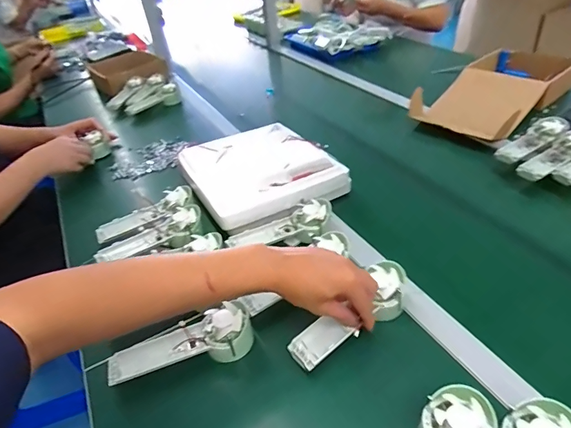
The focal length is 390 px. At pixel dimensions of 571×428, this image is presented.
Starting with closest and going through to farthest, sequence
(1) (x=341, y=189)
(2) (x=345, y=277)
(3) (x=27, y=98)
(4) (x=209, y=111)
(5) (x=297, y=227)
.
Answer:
(2) (x=345, y=277) < (5) (x=297, y=227) < (1) (x=341, y=189) < (4) (x=209, y=111) < (3) (x=27, y=98)

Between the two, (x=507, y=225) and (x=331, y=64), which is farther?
(x=331, y=64)

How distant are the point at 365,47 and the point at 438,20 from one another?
0.383 m

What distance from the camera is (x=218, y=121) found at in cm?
126.4

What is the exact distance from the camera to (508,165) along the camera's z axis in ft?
2.420

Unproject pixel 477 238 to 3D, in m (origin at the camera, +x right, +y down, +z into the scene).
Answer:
(0.433, 0.055, 0.890)

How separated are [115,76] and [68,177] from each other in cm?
53.1

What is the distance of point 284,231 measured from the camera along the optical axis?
0.631 meters

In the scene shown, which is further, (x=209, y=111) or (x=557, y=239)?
(x=209, y=111)

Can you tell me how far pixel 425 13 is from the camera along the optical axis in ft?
4.771

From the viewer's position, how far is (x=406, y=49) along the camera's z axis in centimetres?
176.2

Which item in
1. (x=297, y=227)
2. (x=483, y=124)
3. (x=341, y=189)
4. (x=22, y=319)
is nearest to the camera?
(x=22, y=319)

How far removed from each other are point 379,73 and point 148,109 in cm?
112.4

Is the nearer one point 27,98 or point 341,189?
point 341,189

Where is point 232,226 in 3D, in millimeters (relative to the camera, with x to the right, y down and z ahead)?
(-86, 20, 635)

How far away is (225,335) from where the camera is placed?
0.478m

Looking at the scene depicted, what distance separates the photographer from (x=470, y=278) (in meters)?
0.934

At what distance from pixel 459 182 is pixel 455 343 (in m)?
0.469

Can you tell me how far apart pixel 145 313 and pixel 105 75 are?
1128 mm

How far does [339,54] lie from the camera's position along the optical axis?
1283 mm

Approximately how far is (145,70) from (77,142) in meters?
0.497

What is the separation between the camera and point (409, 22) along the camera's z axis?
1.517 metres

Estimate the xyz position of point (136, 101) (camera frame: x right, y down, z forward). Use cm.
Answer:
(-43.9, -33.1, 116.1)
